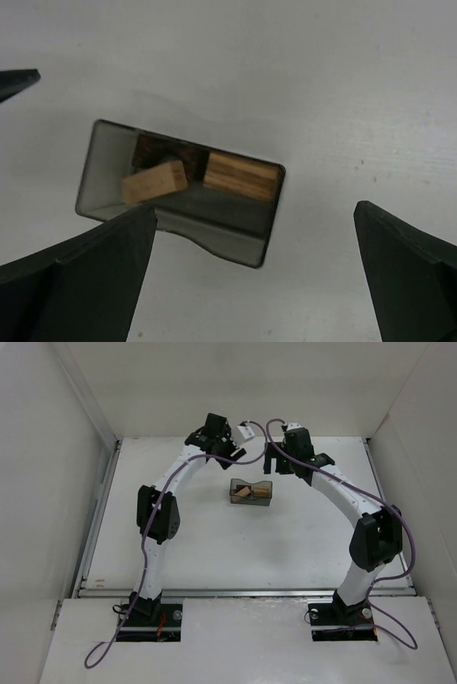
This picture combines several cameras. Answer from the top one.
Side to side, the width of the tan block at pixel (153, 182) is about 0.025 m.
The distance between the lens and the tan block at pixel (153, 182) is 0.296 m.
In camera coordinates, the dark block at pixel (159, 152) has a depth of 0.334 m.
